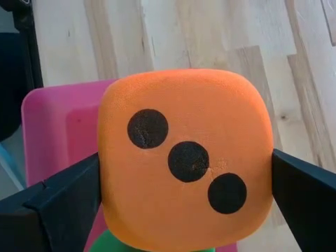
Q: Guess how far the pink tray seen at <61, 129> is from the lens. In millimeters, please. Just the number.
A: 272
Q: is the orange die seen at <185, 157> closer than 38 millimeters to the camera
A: nope
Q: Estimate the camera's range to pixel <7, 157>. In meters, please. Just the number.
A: 1.023
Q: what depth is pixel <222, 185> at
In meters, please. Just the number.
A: 0.095
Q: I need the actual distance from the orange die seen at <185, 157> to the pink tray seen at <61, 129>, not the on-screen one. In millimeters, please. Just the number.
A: 222
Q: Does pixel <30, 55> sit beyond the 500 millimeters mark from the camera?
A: nope
